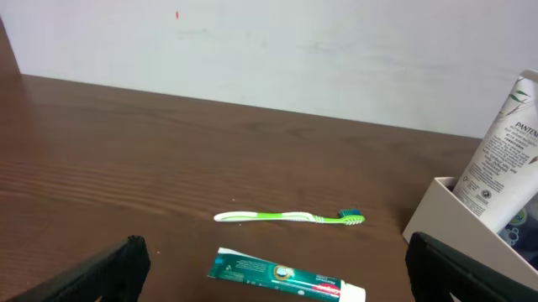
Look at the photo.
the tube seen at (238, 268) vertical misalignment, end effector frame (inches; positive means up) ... -6
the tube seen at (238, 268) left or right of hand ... left
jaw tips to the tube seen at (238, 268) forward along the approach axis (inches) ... 4
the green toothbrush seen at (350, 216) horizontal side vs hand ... right
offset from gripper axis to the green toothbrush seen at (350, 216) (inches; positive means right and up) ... [4, -6]
